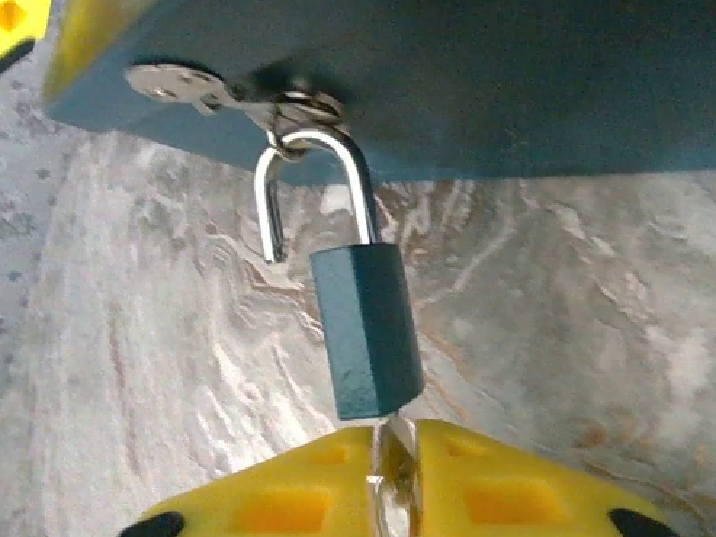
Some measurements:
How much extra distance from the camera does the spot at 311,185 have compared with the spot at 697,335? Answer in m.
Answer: Around 0.098 m
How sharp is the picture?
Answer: It is somewhat soft and grainy, with the latch and the gripper fingers looking blurry.
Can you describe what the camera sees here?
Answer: An open padlock with a dark blue-green body hangs by its silver shackle from a metal latch on a dark blue-green box. Yellow gripper fingers reach in from the bottom of the view, with a key-like piece of shiny metal between them at the base of the lock. Behind it all is a grey and brown surface with a marbled, stone-like pattern.
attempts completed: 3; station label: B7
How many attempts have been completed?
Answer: 3 attempts have been completed.
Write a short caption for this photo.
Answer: A yellow gripper at the base of an open padlock hanging from a metal latch.
